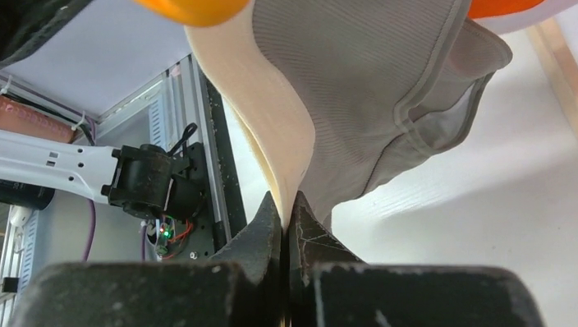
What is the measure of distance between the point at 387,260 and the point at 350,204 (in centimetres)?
7.7

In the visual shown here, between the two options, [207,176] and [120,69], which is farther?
[120,69]

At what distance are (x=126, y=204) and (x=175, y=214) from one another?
0.280 ft

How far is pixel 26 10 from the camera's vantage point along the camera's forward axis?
9.8 centimetres

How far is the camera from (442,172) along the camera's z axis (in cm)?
39.3

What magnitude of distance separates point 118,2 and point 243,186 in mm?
369

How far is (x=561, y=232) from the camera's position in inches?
12.77

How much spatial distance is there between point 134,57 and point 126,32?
0.188 ft

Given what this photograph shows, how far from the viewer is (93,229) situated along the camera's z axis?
657mm

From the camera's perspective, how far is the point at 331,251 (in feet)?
0.277

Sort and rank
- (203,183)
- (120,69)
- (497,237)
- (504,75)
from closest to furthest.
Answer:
(497,237) → (504,75) → (203,183) → (120,69)

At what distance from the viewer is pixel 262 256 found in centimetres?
8.0

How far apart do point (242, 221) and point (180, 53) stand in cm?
38.5

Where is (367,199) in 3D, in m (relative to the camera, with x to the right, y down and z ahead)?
(0.094, 0.043, 0.425)

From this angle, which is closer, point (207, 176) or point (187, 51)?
point (207, 176)

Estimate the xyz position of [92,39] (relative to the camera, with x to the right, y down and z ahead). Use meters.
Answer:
(-0.348, -0.219, 0.621)

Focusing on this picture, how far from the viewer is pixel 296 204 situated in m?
0.123

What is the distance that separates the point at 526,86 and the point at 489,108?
0.140 ft

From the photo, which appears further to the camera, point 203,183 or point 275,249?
point 203,183

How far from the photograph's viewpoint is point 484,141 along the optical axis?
0.381m

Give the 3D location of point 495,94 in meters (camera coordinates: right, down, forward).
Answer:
(0.230, -0.077, 0.392)

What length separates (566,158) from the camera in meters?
0.341

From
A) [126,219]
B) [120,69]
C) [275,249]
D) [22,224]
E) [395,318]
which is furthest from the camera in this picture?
[22,224]
